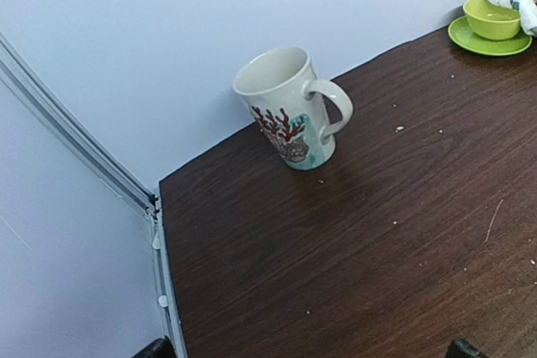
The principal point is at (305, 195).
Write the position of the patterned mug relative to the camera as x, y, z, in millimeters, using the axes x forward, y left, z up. (309, 26, 108)
